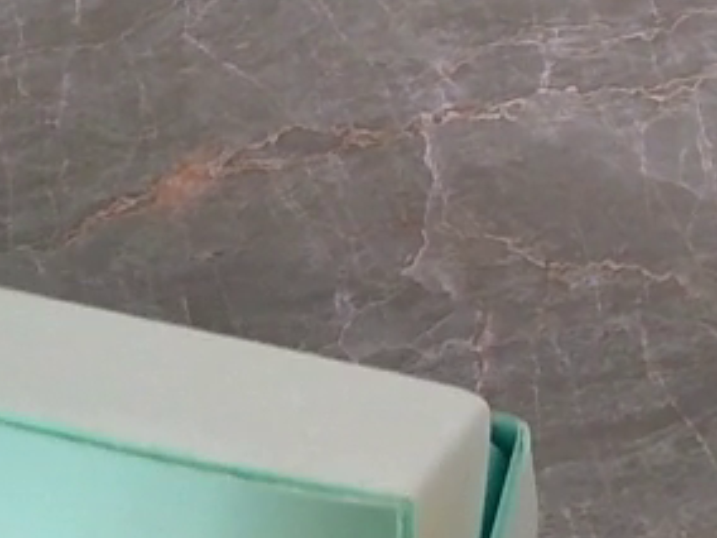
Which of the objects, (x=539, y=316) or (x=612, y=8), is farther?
(x=612, y=8)

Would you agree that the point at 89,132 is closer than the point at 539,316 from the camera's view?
No

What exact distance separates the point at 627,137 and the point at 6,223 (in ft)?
0.513

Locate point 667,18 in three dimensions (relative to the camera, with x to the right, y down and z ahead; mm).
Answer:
(84, -68, 258)

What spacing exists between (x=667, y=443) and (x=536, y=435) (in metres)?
0.030

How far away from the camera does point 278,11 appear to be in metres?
0.272

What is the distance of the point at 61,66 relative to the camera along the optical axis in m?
0.273

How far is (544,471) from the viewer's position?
0.708ft

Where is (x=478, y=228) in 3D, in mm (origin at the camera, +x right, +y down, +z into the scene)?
(30, -10, 241)

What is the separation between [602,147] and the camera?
245 millimetres

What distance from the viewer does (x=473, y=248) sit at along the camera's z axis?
0.239 metres

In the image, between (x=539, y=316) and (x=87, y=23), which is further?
(x=87, y=23)

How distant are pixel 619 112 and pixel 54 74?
0.149m

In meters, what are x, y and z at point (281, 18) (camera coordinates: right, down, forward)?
(-0.020, -0.068, 0.271)

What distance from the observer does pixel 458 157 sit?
0.816 ft

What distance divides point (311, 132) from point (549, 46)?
0.220 feet

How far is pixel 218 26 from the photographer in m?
0.272

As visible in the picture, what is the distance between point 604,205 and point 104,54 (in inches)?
5.45

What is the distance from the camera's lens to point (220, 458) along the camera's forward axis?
0.338 ft

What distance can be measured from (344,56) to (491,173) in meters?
0.052

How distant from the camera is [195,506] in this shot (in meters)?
0.104
